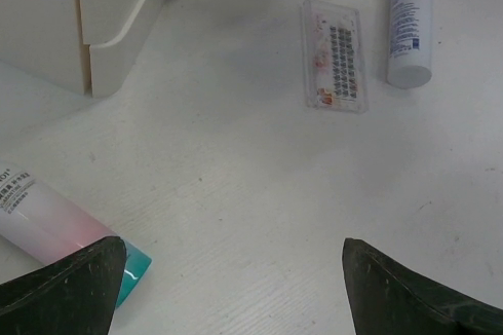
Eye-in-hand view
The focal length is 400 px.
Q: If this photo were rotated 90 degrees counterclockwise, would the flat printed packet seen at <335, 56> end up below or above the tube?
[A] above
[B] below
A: A
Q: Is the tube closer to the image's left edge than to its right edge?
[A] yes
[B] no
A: A
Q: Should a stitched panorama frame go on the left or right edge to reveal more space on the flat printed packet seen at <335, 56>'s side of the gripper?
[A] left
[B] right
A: B
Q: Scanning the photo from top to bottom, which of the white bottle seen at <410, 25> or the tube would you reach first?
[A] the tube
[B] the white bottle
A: B
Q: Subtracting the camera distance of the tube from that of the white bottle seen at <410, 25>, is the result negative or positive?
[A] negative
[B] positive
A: B
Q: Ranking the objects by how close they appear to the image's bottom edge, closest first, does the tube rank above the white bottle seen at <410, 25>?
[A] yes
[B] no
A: A
